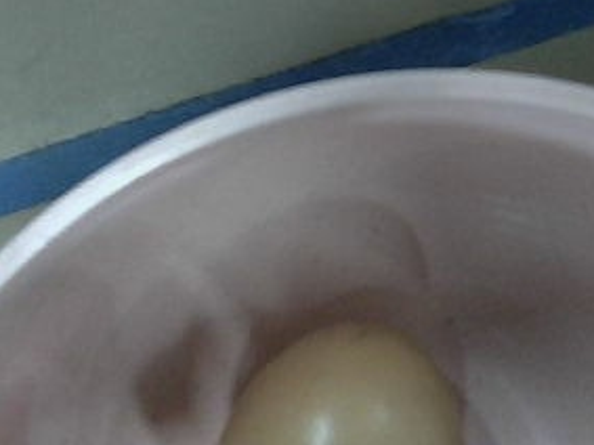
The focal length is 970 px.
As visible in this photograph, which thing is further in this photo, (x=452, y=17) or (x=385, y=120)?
(x=452, y=17)

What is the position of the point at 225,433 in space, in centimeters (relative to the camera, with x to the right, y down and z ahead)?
(-1.2, 3.6, 17.1)

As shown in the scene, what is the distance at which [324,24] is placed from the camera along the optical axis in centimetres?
18.0

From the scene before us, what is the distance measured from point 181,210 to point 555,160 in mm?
62

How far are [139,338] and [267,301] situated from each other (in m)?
0.023

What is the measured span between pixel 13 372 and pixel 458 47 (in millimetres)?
96

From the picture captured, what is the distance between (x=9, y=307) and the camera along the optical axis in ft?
0.487

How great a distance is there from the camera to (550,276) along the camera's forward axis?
174 millimetres

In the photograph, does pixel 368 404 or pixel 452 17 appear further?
pixel 452 17

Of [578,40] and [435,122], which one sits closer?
[435,122]

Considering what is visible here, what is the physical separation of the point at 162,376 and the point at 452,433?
0.051m

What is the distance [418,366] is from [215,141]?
5.1cm

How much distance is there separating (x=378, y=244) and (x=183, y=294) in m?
0.035

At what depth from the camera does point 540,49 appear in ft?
0.586

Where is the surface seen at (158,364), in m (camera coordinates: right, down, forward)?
(-0.024, 0.024, 0.172)

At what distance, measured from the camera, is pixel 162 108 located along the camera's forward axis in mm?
184

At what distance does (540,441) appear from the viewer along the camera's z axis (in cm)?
18.3

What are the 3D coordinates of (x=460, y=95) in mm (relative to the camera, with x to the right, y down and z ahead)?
(26, -20, 154)

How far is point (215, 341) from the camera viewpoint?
17.6 centimetres

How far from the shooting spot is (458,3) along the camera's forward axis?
0.178 m

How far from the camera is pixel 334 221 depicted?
17.0 cm
